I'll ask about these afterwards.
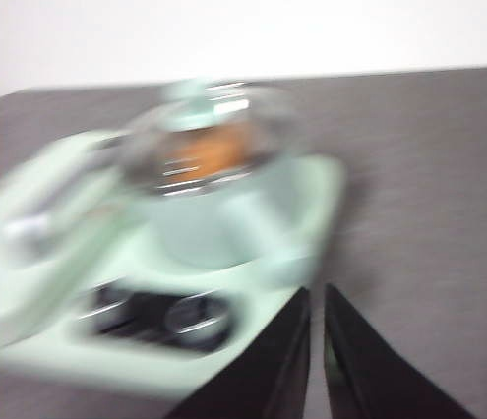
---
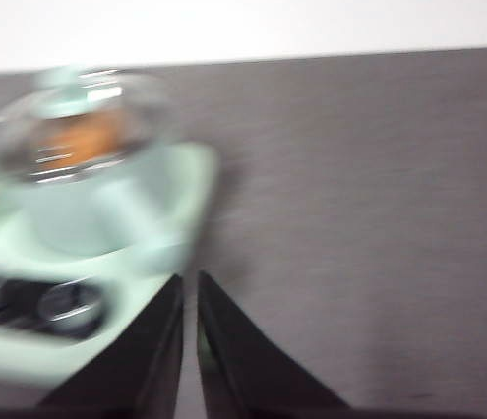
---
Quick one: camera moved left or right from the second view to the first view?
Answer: left
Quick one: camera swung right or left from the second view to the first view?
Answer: left
